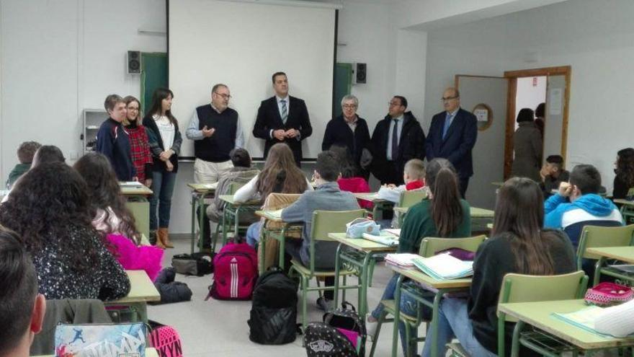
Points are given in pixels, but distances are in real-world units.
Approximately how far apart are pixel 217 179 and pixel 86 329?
242 inches

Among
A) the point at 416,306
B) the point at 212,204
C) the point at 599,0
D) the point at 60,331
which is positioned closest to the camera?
the point at 60,331

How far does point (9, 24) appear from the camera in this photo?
7504 mm

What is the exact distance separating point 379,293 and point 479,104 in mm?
4526

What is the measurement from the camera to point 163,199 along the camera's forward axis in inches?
302

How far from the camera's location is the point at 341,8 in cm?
855

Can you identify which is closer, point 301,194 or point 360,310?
point 360,310

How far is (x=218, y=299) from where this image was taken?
5.50 metres

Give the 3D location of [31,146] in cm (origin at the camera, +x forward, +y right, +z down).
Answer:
(546, -222, -25)

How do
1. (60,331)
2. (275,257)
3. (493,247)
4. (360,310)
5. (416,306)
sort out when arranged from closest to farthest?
(60,331), (493,247), (416,306), (360,310), (275,257)

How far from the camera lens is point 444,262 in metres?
3.17

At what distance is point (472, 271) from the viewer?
3.07m

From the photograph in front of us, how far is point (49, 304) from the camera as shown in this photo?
2.19 metres

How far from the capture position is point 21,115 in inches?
302

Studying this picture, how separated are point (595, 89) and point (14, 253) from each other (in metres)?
8.35

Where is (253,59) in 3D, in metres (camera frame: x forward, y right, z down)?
(8.33, -0.75, -1.41)

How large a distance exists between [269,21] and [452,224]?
521 cm

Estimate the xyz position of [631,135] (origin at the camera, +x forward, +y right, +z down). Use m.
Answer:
(7.90, 3.53, -0.48)

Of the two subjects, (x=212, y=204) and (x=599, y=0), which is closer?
(x=212, y=204)

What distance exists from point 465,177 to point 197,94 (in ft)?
10.7

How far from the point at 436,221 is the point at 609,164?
17.0ft

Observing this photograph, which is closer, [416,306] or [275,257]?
[416,306]

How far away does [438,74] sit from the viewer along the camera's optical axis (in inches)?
368
